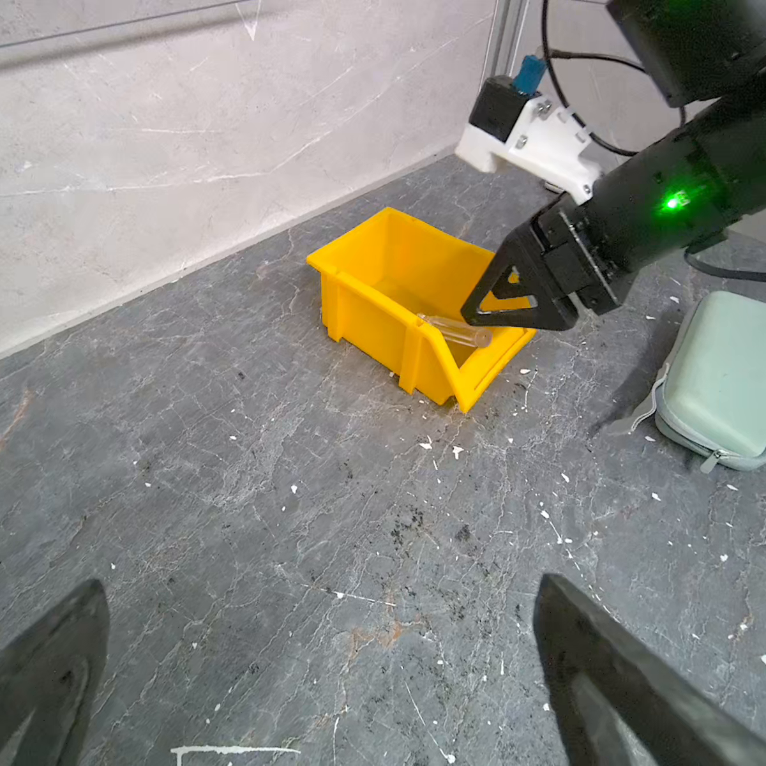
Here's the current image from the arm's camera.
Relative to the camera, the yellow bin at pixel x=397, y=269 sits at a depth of 453 mm.
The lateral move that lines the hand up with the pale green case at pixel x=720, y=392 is 316 mm right.
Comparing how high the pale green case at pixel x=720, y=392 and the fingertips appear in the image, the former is higher.
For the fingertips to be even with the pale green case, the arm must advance 232 mm.
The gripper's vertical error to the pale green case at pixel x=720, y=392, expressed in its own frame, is 78 mm down.
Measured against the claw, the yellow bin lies right.
